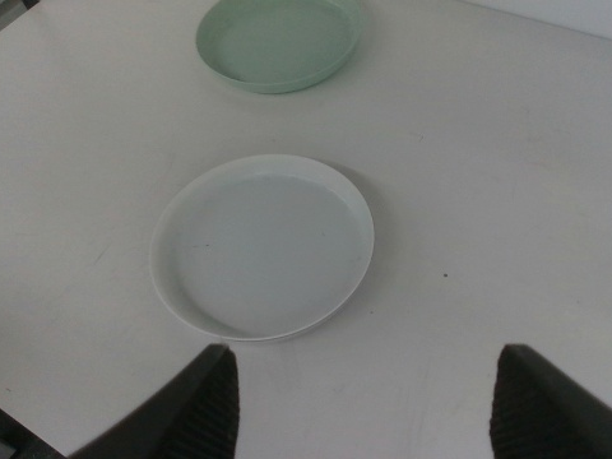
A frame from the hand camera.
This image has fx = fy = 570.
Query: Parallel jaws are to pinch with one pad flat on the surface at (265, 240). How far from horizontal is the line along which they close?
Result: 90°
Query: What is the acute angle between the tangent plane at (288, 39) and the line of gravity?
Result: 89°
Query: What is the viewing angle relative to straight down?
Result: 36°
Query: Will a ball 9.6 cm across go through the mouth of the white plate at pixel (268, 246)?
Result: Yes
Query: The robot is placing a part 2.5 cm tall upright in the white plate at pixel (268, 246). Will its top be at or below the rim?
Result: No
